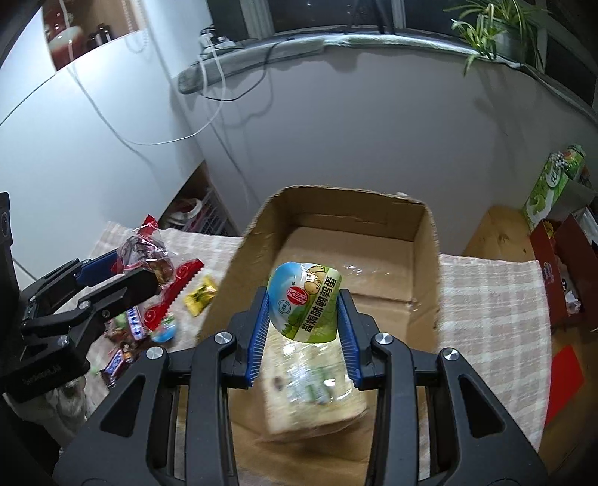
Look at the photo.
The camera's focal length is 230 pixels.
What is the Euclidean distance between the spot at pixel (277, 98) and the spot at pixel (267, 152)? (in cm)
about 17.4 cm
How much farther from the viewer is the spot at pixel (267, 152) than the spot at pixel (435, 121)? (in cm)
about 21.3 cm
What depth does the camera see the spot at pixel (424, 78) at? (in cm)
about 35.0 cm
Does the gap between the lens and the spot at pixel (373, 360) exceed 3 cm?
yes
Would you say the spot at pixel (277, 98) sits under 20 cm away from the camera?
no
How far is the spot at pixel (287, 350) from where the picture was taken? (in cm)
about 16.3 cm
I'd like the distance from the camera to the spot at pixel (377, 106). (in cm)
about 44.3 cm
